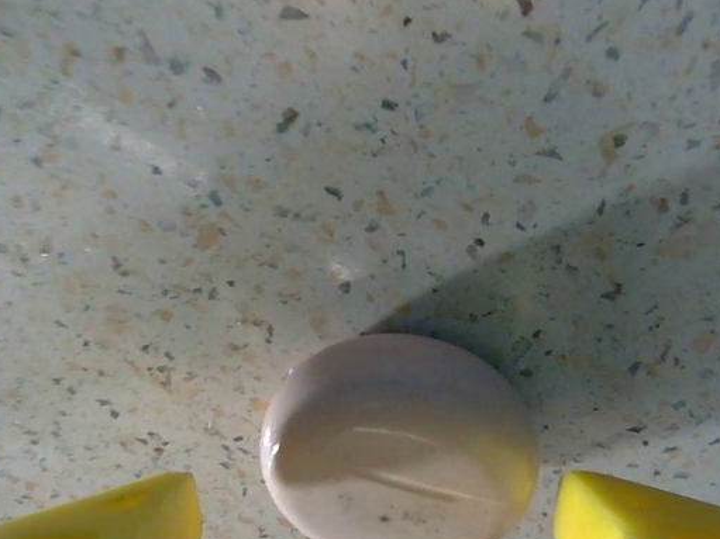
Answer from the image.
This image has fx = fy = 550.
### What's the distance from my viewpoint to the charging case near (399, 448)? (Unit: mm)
84 millimeters

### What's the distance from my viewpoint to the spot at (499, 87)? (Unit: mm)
77 millimeters

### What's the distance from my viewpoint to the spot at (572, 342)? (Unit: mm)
96 millimeters

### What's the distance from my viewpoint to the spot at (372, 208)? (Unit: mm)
88 millimeters

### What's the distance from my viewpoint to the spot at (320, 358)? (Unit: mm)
93 millimeters

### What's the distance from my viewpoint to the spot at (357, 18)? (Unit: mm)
75 millimeters

